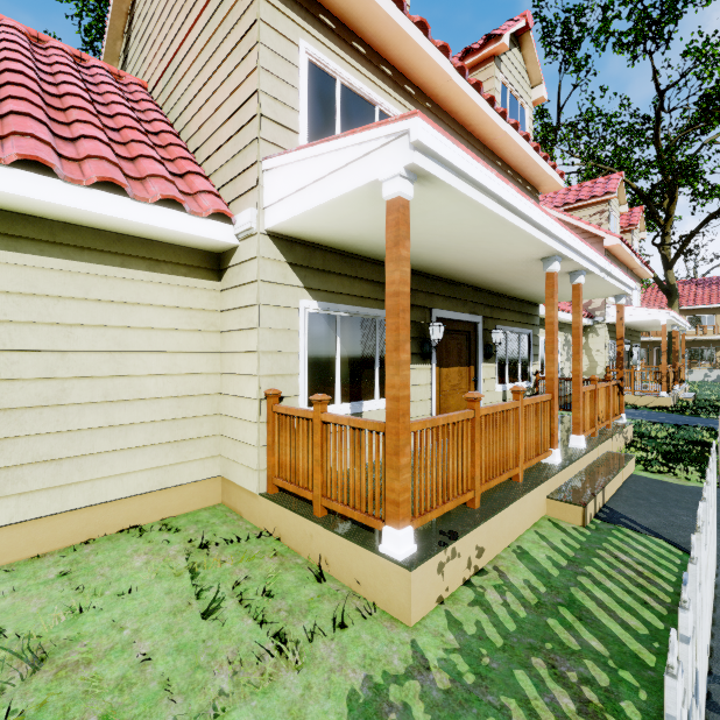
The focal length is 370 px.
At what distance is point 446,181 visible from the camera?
9.40ft

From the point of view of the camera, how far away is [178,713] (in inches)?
76.6

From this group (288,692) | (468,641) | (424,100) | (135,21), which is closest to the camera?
(288,692)

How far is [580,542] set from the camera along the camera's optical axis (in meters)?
3.79

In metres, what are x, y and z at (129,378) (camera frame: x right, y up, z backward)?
(-2.38, -0.18, -3.89)

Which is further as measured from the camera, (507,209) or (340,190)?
(507,209)

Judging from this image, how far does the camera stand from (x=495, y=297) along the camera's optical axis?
7.82 metres

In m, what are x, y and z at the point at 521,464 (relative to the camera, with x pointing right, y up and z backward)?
(1.86, -1.20, -4.28)

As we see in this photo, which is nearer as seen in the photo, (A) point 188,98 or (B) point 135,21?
(A) point 188,98

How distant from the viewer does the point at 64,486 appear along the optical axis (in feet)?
11.6

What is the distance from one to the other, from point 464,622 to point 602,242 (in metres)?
16.2

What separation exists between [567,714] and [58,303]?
4824 millimetres

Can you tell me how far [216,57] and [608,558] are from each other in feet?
23.2

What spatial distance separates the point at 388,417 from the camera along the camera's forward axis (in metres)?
2.75

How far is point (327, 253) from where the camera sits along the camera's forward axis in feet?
15.1

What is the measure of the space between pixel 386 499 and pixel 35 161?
167 inches

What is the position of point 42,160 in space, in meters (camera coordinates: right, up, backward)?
(-2.50, 1.58, -2.94)

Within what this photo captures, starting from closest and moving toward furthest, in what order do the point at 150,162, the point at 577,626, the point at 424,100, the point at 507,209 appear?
the point at 577,626, the point at 507,209, the point at 150,162, the point at 424,100

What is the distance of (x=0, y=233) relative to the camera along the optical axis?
3200 mm

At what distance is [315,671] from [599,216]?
709 inches

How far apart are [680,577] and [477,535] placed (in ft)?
6.05

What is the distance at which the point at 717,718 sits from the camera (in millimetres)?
1991

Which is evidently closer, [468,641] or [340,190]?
[468,641]
